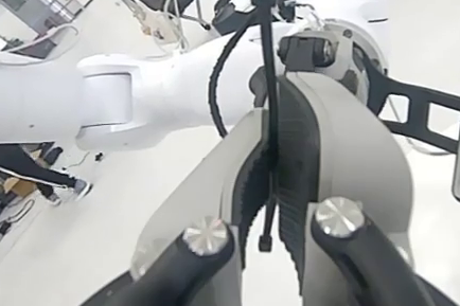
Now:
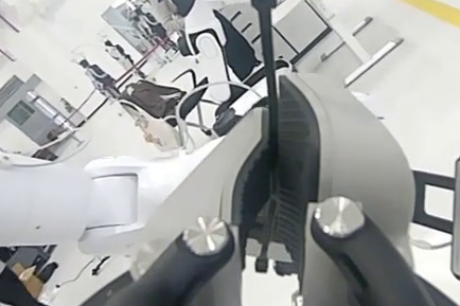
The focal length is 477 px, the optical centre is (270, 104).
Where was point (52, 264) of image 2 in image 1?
[56, 148]
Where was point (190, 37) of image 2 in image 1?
out of view
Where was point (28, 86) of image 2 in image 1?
out of view
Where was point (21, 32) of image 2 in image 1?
out of view
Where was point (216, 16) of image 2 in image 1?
out of view
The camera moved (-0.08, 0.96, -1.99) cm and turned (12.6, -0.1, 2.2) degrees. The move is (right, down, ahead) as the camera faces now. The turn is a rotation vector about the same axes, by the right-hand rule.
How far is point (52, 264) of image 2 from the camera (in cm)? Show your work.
Same point in image 1: (56, 148)
Lens distortion: small
With the camera's turn undone = (56, 148) rotated by (-12.6, 0.1, -2.2) degrees = (51, 266)
Shift in y = 266 − 264 = 2 px, too small to triangulate
Estimated depth ≈ 442.6 cm
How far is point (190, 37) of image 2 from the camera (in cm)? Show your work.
Same point in image 1: out of view, so can't triangulate
Estimated depth ≈ 300.3 cm
